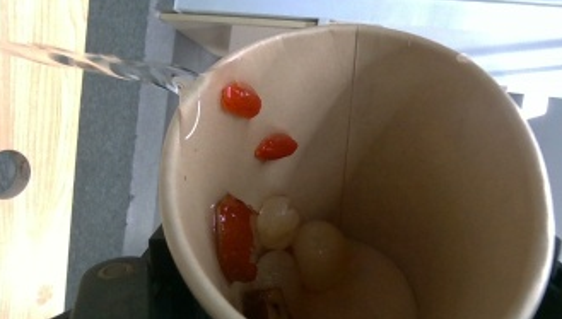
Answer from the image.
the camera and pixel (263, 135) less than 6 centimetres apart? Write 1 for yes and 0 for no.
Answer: 0
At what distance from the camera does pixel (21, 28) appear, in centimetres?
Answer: Roughly 38.2 centimetres
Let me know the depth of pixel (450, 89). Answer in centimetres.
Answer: Roughly 9.5 centimetres
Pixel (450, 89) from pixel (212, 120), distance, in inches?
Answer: Roughly 2.4 inches
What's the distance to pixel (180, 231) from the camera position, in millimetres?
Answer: Roughly 68 millimetres
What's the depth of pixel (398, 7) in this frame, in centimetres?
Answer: Roughly 135.1 centimetres
